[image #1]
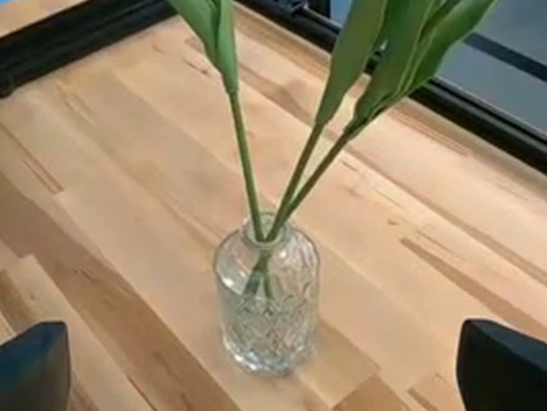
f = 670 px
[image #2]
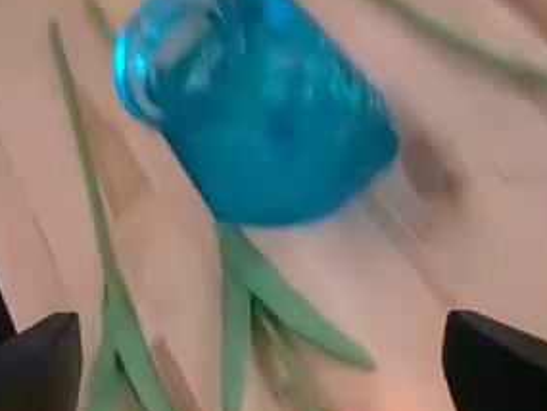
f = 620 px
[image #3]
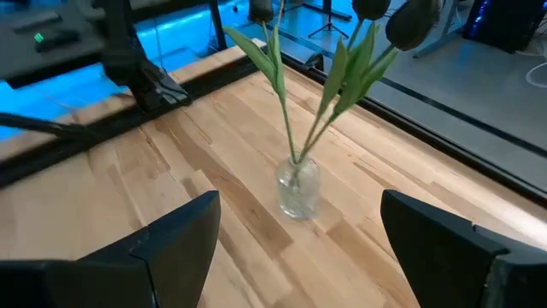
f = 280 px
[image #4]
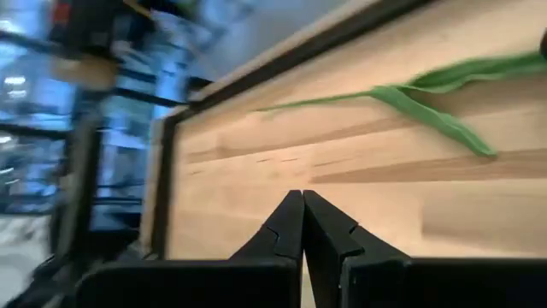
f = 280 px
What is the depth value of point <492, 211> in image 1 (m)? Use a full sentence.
The camera sees point <492, 211> in image 1 at a depth of 0.538m.
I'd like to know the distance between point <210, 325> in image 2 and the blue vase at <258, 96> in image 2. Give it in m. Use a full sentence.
Taking depth into account, point <210, 325> in image 2 and the blue vase at <258, 96> in image 2 are 0.152m apart.
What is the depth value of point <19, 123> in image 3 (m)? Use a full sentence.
The estimated depth of point <19, 123> in image 3 from the camera is 0.516m.
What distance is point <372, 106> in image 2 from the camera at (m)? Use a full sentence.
The z-distance from the camera to point <372, 106> in image 2 is 0.210m.
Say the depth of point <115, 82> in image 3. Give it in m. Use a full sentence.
The range from the camera to point <115, 82> in image 3 is 0.567m.
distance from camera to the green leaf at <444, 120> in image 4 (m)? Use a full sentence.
The green leaf at <444, 120> in image 4 appears at a camera distance of 0.193m.
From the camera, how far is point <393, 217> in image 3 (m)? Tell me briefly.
Point <393, 217> in image 3 lies at roughly 0.097m from the camera.
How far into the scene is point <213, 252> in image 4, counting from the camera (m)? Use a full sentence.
Point <213, 252> in image 4 has a depth from the camera of 0.427m.
